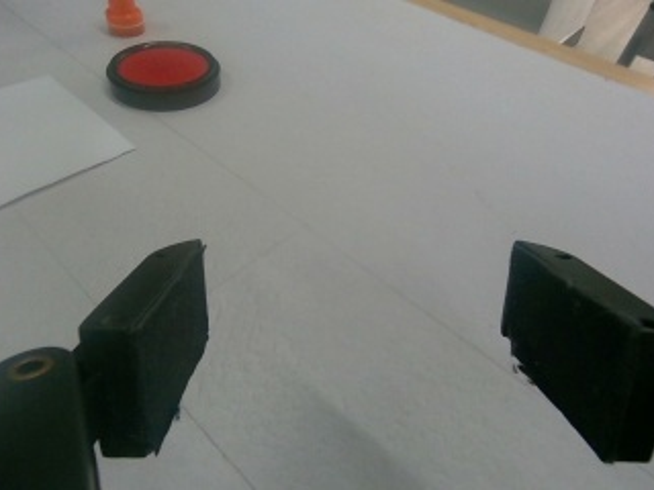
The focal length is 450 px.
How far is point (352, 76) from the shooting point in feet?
1.041

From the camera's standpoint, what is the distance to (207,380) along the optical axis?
0.153m

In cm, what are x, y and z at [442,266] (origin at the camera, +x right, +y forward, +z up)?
(5.2, 20.0, -1.0)

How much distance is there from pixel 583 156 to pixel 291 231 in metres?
0.193

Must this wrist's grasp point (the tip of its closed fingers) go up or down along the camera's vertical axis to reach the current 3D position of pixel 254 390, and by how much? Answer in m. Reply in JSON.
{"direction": "down", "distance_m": 0.044}

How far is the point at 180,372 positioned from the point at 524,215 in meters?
0.200

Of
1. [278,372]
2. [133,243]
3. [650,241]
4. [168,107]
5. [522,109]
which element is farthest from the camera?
[522,109]

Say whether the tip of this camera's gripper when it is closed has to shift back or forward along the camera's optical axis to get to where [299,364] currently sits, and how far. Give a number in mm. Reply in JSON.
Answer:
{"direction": "forward", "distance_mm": 48}

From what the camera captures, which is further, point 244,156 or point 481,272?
point 244,156

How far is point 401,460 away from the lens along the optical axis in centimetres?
14.2

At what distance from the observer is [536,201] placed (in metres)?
0.239

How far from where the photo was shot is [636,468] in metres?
0.139

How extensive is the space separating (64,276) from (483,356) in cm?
16.8

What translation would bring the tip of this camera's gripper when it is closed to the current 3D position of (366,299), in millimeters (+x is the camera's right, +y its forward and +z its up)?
(10, 71, -16)

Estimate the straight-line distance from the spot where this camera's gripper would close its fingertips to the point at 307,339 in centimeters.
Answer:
6.4

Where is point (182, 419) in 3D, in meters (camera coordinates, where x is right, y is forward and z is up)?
(-0.047, 0.143, -0.057)

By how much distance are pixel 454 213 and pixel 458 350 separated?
80 millimetres

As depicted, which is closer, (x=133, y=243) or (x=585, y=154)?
(x=133, y=243)

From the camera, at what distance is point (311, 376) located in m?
0.158

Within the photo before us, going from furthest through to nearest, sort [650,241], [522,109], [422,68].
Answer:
1. [422,68]
2. [522,109]
3. [650,241]

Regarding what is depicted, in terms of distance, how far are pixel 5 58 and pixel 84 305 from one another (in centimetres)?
22.6

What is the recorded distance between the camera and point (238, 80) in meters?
0.298

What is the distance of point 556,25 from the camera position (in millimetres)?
1527

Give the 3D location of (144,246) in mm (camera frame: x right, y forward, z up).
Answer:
(-80, 191, 0)

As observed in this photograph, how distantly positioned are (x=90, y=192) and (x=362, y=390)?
15.7 centimetres

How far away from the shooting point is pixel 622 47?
6.366ft

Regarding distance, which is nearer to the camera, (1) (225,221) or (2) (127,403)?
(2) (127,403)
